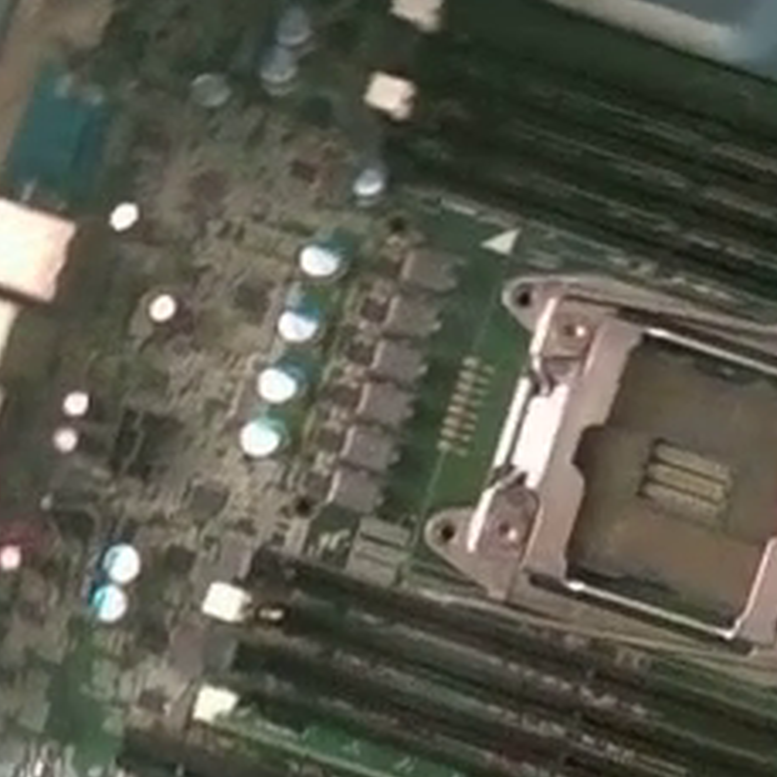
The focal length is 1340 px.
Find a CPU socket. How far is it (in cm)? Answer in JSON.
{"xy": [690, 476], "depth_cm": 30.4}
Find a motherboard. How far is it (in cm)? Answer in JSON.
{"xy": [598, 483], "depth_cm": 30.2}
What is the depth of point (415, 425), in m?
0.306
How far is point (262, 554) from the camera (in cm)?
29.3
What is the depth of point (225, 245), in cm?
30.6
